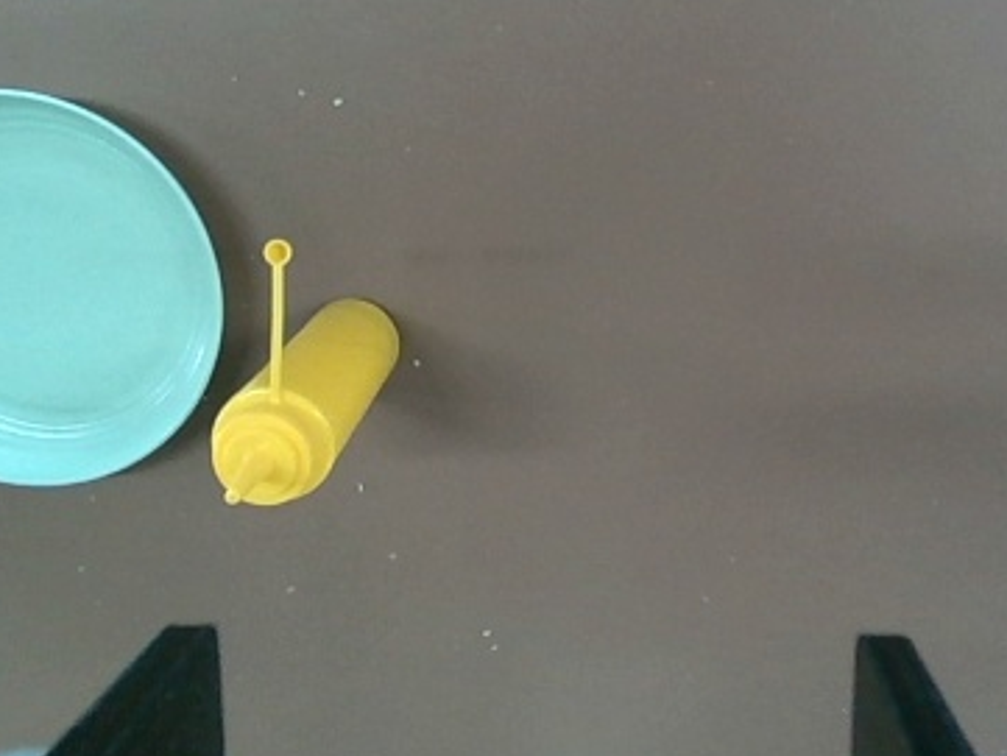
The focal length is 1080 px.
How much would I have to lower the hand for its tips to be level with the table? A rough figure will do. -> About 383 millimeters.
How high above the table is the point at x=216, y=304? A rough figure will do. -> About 24 millimeters.
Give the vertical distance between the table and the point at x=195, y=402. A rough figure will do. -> About 26 millimeters.
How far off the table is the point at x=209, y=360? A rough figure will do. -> About 23 millimeters.
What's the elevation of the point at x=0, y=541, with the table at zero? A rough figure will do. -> About 0 millimeters.
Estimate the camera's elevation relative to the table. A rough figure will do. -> About 530 millimeters.
